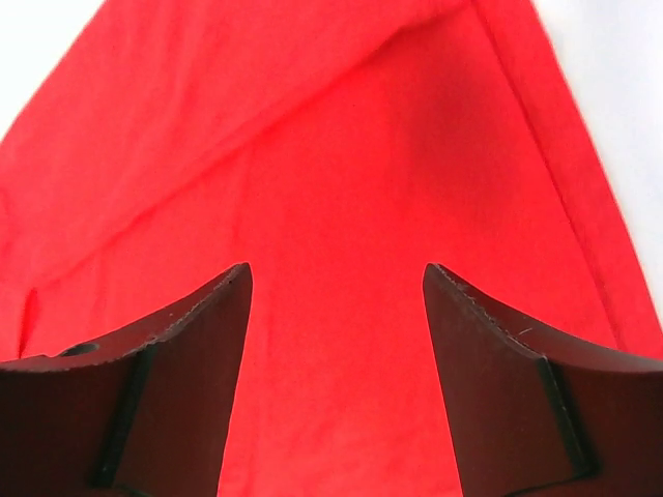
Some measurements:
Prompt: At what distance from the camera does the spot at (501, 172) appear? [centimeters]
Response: 21.9 centimeters.

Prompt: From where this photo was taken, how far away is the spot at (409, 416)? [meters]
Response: 0.267 meters.

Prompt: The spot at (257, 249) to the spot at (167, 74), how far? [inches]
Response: 5.8 inches.

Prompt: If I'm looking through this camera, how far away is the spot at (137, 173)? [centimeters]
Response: 32.7 centimeters.

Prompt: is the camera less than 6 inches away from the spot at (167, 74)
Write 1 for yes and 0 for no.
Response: 0

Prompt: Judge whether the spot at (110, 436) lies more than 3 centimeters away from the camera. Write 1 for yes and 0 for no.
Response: 1

